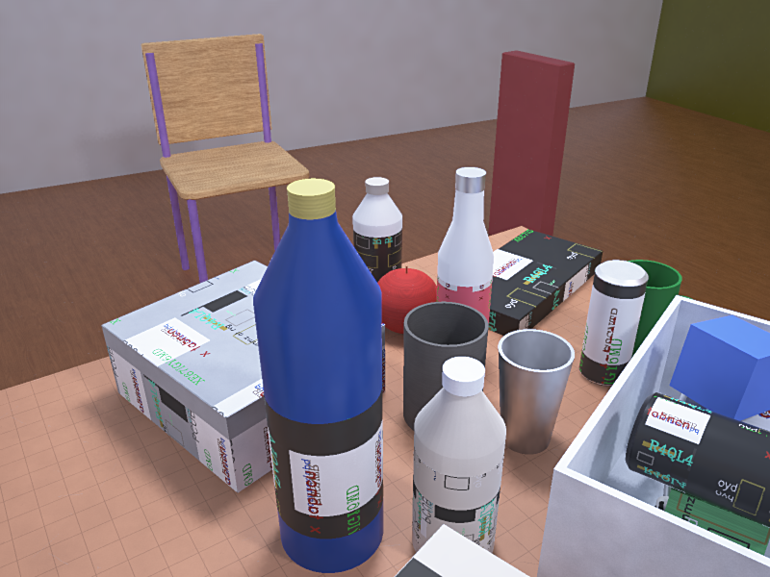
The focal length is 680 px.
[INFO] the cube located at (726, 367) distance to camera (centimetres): 57
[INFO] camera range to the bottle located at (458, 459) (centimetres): 48
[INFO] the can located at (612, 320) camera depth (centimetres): 70
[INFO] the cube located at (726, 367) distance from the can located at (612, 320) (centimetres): 15
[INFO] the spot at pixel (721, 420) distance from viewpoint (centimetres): 50
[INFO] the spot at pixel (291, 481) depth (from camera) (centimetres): 50
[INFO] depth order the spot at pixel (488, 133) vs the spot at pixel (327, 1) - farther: spot at pixel (488, 133)
